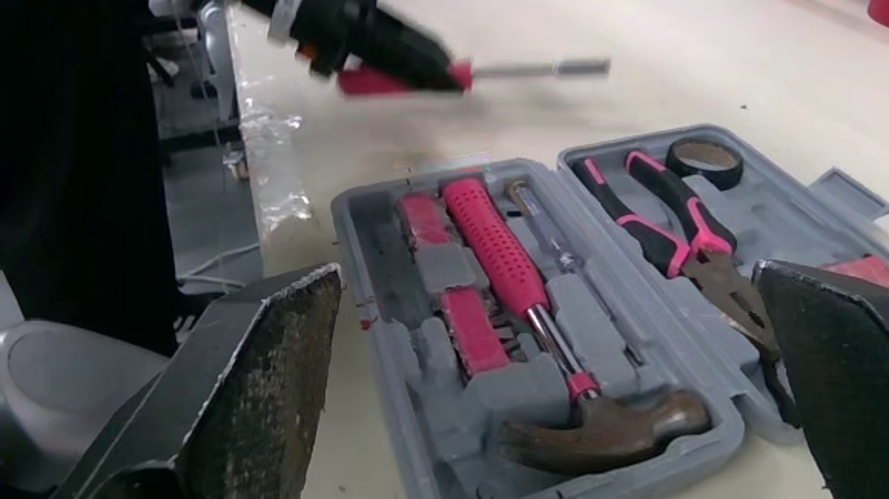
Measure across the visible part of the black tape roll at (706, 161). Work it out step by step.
Real size ≈ 4.3 cm
Opposite edges: (669, 148), (741, 173)
Size in pixels = √((741 - 669)² + (173 - 148)²) = 76 px
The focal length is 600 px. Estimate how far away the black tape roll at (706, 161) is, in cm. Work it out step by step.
Depth = focal length · real size / size in pixels = 600 · 4.3 / 76 = 33.9 cm
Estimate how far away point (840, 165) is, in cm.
38.9
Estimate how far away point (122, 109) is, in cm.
79.1
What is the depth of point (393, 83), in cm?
37.5
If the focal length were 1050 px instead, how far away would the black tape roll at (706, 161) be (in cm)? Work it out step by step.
Depth = focal length · real size / size in pixels = 1050 · 4.3 / 76 = 59.4 cm
